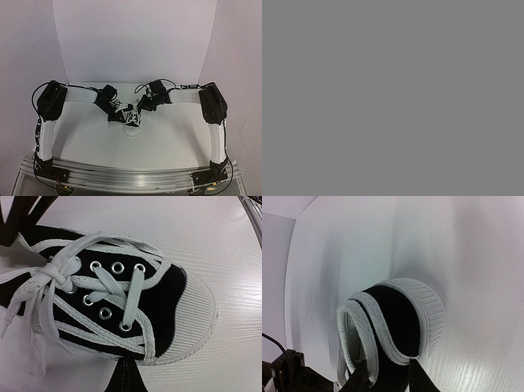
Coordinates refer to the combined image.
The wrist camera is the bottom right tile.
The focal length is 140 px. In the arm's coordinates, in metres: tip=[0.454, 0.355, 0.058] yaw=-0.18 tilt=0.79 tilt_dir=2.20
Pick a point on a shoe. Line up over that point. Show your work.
Shoe: pixel (397, 318)
Going straight down, the gripper lands at: (389, 365)
Error right in the picture ≈ 0.006 m
Error up in the picture ≈ 0.036 m
Picture right, in the arm's axes = (cos(yaw), sin(yaw)) = (cos(-0.18), sin(-0.18)) = (0.984, -0.179)
Picture up, in the arm's axes = (-sin(yaw), cos(yaw)) = (0.179, 0.984)
Move = error right · picture right + error up · picture up = 0.006 · (0.984, -0.179) + 0.036 · (0.179, 0.984) = (0.012, 0.034) m
Goal = tip + move = (0.454, 0.355) + (0.012, 0.034) = (0.466, 0.389) m
Distance to move = √(0.012² + 0.034²) = 0.036 m
Lined up before moving (within 0.02 m)? 0.036 ≥ 0.02, so no
